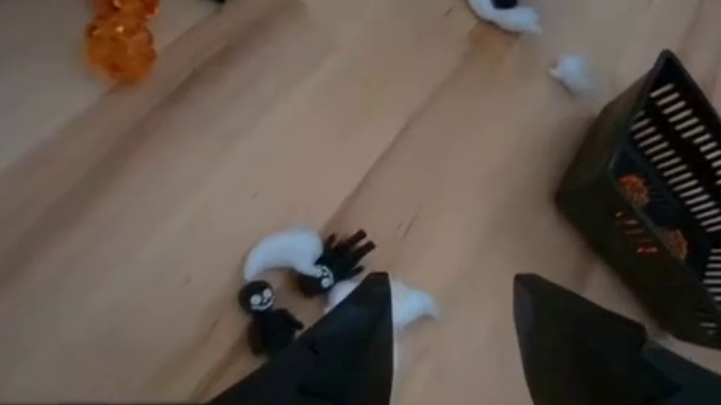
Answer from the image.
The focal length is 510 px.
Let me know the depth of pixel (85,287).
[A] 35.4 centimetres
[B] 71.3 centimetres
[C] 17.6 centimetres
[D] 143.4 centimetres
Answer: C
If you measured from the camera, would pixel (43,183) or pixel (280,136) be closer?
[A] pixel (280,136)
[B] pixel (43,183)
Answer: B
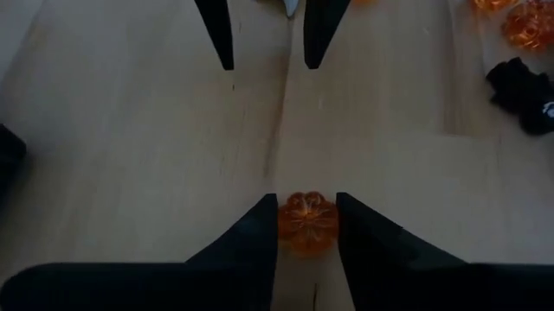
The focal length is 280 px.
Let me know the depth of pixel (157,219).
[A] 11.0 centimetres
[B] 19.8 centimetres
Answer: A
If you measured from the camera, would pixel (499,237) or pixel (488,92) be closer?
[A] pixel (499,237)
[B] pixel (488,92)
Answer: A
